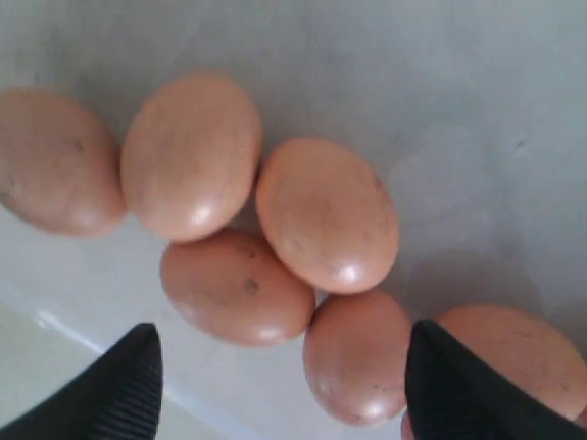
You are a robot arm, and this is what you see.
The width of the brown egg at (328, 216) is 5.1 cm.
